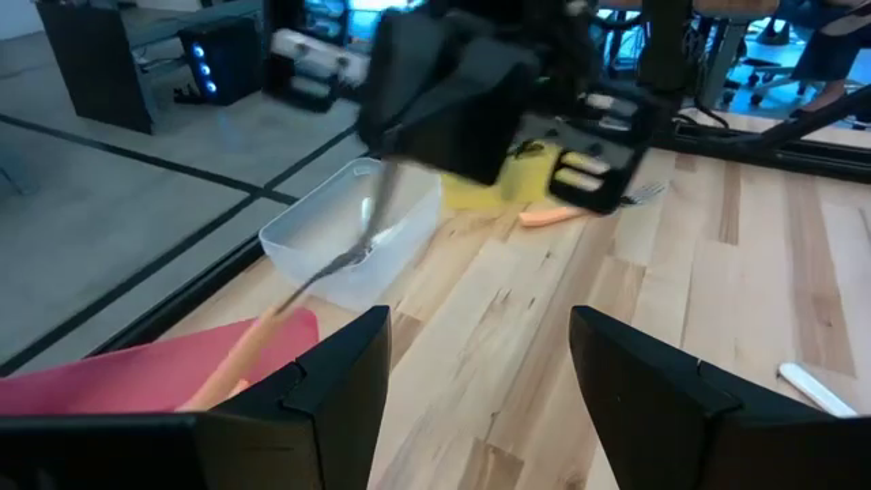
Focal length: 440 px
- Along the line the hand is pointing, how far ahead of the fingertips does the orange handle at (534, 218) lie? (Unit: centimeters) A rough figure will do. Digits only.
= 42
- Does the orange handle at (534, 218) lie on the left-hand or right-hand side of the gripper?
= right
